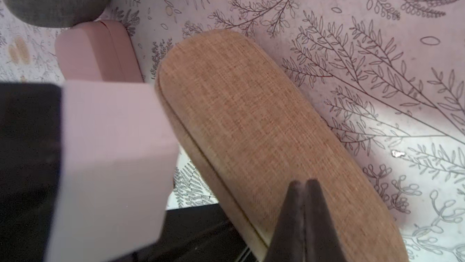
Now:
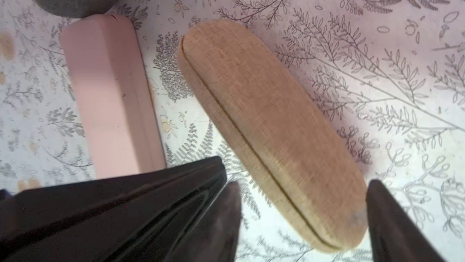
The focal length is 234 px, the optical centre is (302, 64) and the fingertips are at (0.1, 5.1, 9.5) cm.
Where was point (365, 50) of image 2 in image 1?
[403, 69]
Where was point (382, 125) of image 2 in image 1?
[426, 168]
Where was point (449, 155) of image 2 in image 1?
out of view
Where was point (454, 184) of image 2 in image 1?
out of view
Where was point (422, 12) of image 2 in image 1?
out of view
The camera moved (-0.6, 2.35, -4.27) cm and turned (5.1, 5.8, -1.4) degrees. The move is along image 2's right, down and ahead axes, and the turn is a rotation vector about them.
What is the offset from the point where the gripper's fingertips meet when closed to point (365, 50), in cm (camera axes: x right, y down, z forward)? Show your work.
Same point in image 1: (403, 69)
Lens distortion: small
Without the rotation = (403, 69) rotated by (-5.1, -5.8, 1.4) degrees = (376, 91)
Shift in y = 91 - 50 = 41 px
Pixels from centre = 91 - 64 = 27 px
Depth = (focal length × move down - pixels from centre × move ahead) / shift = (234 × 2.35 - 27 × (-4.27)) / 41 = (549.9 - (-115.29)) / 41 = 665.19 / 41 = 16.2 cm
Right of the camera = (x - centre x) × depth / focal length = (365 - 302) × 16.2 / 234 = 4.4 cm
Down from the camera = (y - centre y) × depth / focal length = (50 - 64) × 16.2 / 234 = -1.0 cm
Offset = (right, down, depth) - fingertips = (4.4, -1.0, 16.2) - (0.1, 5.1, 9.5) = (4.3, -6.1, 6.7) cm
Would closing now pinch that exact spot? no
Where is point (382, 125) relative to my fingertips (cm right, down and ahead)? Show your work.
Same point in image 1: (426, 168)
Lens distortion: small
Without the rotation = (426, 168) rotated by (-5.1, -5.8, 1.4) degrees = (399, 191)
Shift in y = 191 - 125 = 66 px
Pixels from centre = 191 - 64 = 127 px
Depth = (focal length × move down - pixels from centre × move ahead) / shift = (234 × 2.35 - 127 × (-4.27)) / 66 = (549.9 - (-542.29)) / 66 = 1092.19 / 66 = 16.5 cm
Right of the camera ≈ 5.7 cm
Down from the camera ≈ 4.0 cm
Offset = (right, down, depth) - fingertips = (5.7, 4.0, 16.5) - (0.1, 5.1, 9.5) = (5.6, -1.1, 7.0) cm
Would closing now pinch that exact spot? no
